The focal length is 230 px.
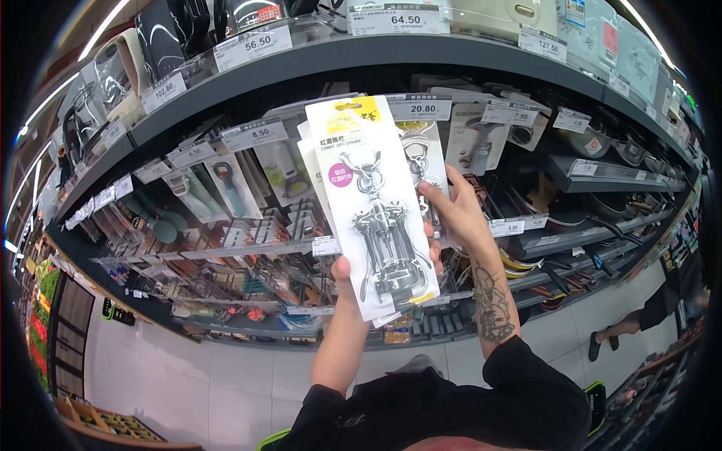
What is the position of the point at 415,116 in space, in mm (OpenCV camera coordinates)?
(70, -148, 276)

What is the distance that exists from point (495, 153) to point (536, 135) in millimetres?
149

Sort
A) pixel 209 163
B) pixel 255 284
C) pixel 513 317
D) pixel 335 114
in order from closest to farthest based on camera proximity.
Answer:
pixel 335 114 → pixel 513 317 → pixel 209 163 → pixel 255 284

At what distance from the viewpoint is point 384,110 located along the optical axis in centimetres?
23.0

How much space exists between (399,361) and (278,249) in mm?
805

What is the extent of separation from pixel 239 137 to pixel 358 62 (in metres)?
0.189

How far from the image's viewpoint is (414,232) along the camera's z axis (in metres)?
0.236

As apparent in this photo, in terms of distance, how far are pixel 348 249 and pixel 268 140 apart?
199 millimetres

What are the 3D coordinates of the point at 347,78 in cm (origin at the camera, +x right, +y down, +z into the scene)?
(-3.9, -39.0, 51.1)

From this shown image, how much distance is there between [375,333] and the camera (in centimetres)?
131.4

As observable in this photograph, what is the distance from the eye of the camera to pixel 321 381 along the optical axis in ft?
1.134

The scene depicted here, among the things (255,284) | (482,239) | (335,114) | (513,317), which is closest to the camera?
(335,114)

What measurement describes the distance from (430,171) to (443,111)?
0.097m

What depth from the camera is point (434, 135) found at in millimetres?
323

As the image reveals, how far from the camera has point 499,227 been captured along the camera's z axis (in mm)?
455

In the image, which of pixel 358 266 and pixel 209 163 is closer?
pixel 358 266

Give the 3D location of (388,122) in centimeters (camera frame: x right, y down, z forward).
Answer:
(2.8, -11.5, 23.1)

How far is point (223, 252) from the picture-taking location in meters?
0.496

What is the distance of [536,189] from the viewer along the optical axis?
0.606 meters

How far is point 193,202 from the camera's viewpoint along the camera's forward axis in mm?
448

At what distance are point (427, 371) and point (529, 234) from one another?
52.6 centimetres

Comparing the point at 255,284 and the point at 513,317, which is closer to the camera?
the point at 513,317
